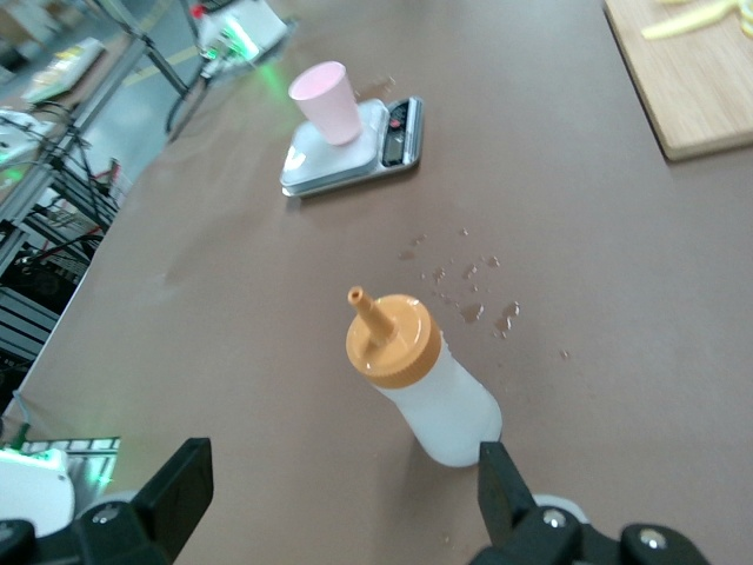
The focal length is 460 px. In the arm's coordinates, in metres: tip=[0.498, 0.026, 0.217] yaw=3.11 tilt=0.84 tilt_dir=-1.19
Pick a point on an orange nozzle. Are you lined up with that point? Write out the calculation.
Orange nozzle: pixel (382, 328)
Going straight down, the gripper lands at: (488, 530)
Offset right in the picture ≈ -0.006 m
Offset up in the picture ≈ 0.078 m
Picture right, in the arm's axes = (cos(yaw), sin(yaw)) = (cos(3.11), sin(3.11)) = (-1.000, 0.032)
Picture up, in the arm's axes = (-sin(yaw), cos(yaw)) = (-0.032, -1.000)
Move = offset right × picture right + offset up × picture up = -0.006 × (-1.000, 0.032) + 0.078 × (-0.032, -1.000) = (0.004, -0.078) m
Goal = tip + move = (0.498, 0.026) + (0.004, -0.078) = (0.502, -0.052) m
Distance to move = √(0.004² + (-0.078)²) = 0.078 m
Lined up (within 0.02 m)? 0.078 ≥ 0.02, so no
